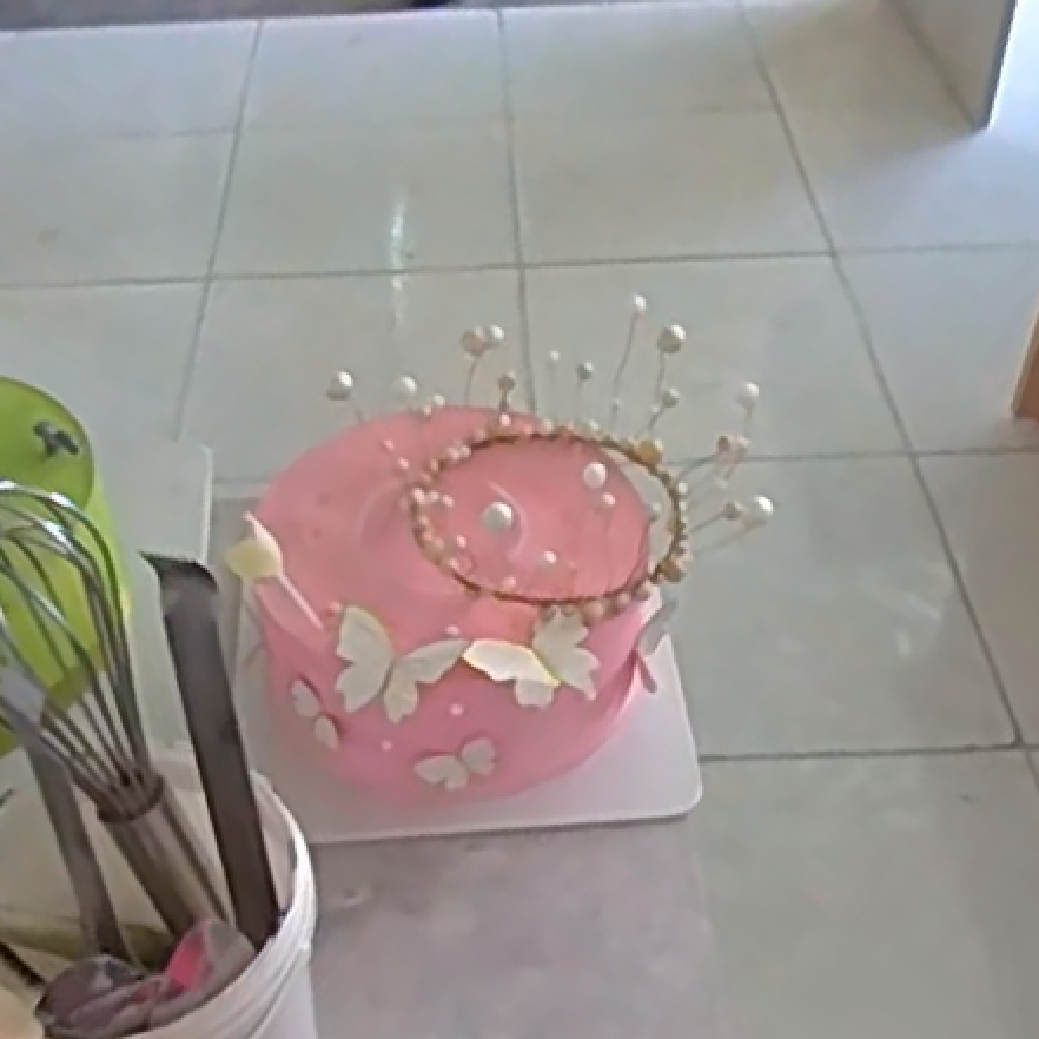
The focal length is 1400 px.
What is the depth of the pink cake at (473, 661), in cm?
62.4
